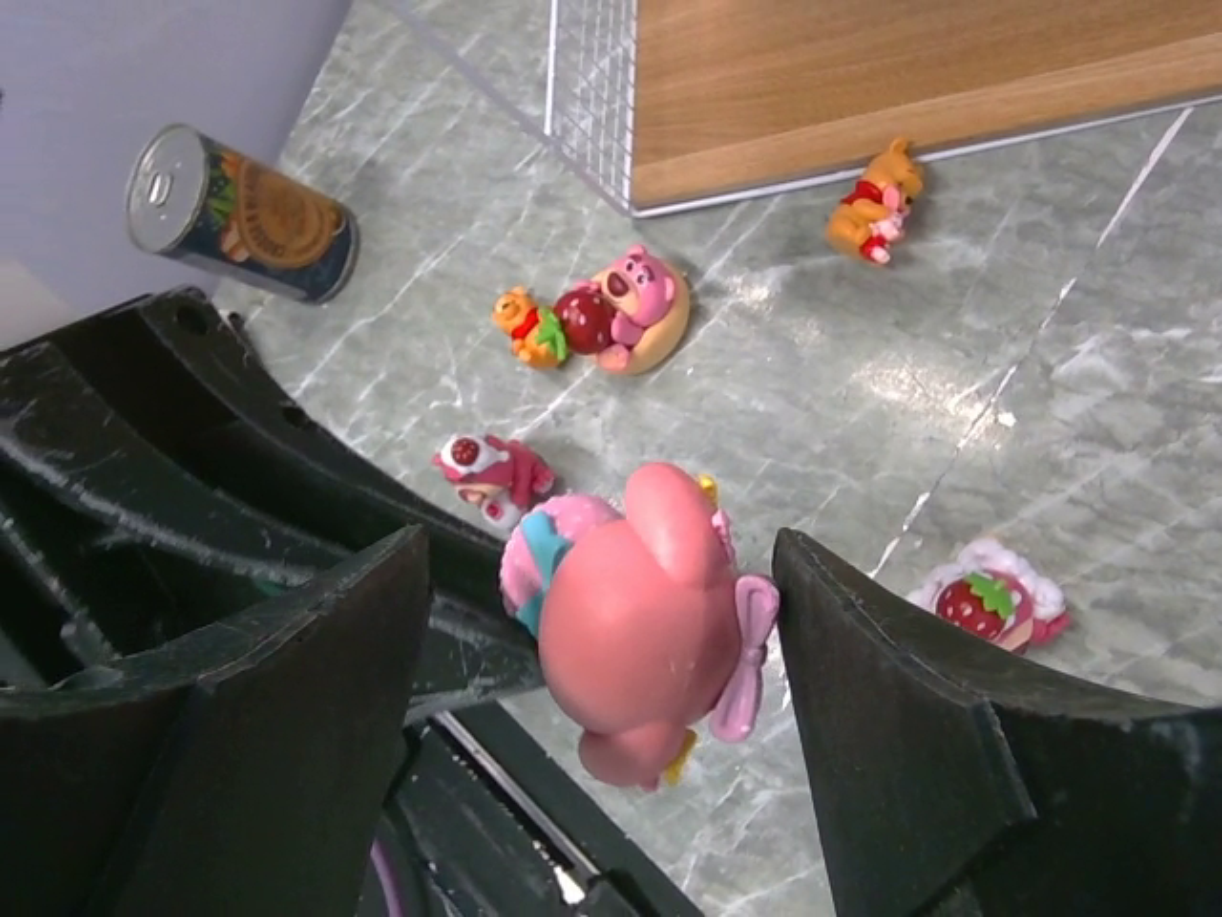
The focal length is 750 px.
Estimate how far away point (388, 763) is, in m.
0.12
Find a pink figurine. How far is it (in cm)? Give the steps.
Location: (499, 476)
Edge pixels: (463, 500), (520, 443)
Span in pixels = √((520 − 463)² + (500 − 443)²) = 81 px
Actual span ≈ 4.1 cm
Distance from the camera = focal length × actual span ÷ span in pixels = 750 × 4.1 ÷ 81 = 38.0 cm
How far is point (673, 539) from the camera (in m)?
0.14
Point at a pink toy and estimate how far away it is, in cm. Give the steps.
Location: (990, 593)
Edge pixels: (943, 566), (1063, 629)
Span in pixels = √((1063 − 943)² + (629 − 566)²) = 136 px
Actual span ≈ 4.7 cm
Distance from the camera = focal length × actual span ÷ span in pixels = 750 × 4.7 ÷ 136 = 25.9 cm
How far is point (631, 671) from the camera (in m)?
0.14
